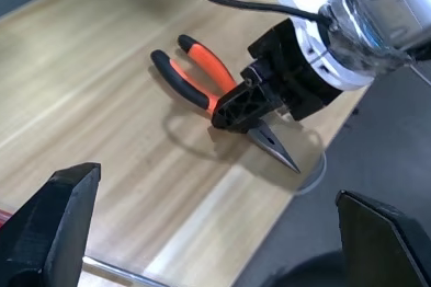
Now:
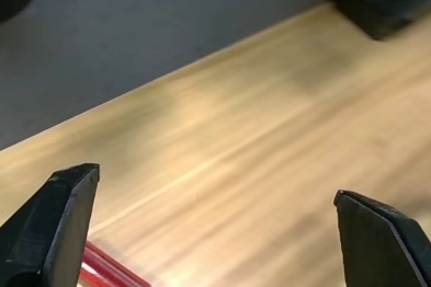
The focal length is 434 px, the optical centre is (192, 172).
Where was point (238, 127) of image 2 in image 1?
[94, 58]
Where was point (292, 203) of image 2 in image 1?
[159, 121]
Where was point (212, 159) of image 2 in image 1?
[72, 91]
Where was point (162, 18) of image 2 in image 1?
out of view
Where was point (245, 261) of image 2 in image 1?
[121, 180]
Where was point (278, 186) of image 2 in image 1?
[142, 108]
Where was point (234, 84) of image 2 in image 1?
[83, 17]
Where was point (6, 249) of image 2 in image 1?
on the gripper
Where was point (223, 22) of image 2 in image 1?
out of view
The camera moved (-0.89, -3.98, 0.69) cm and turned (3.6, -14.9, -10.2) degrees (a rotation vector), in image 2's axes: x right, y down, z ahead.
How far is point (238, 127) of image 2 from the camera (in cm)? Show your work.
Same point in image 1: (94, 58)
Lens distortion: small
Without the rotation = (94, 58) rotated by (-3.6, 14.9, 10.2) degrees = (227, 83)
Disparity in y = 83 - 127 = -44 px
Pixels from centre = 83 - 172 = -89 px
Depth = (focal length * move down - pixels from centre * move ahead) / disparity = (434 * (-3.98) - (-89) * 0.69) / (-44) = (-1727.32 - (-61.41)) / (-44) = -1665.91 / (-44) = 37.9 cm
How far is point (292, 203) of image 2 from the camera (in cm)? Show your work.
Same point in image 1: (159, 121)
Lens distortion: small
Without the rotation = (159, 121) rotated by (-3.6, 14.9, 10.2) degrees = (279, 153)
Disparity in y = 153 - 203 = -50 px
Pixels from centre = 153 - 172 = -19 px
Depth = (focal length * move down - pixels from centre * move ahead) / disparity = (434 * (-3.98) - (-19) * 0.69) / (-50) = (-1727.32 - (-13.11)) / (-50) = -1714.21 / (-50) = 34.3 cm
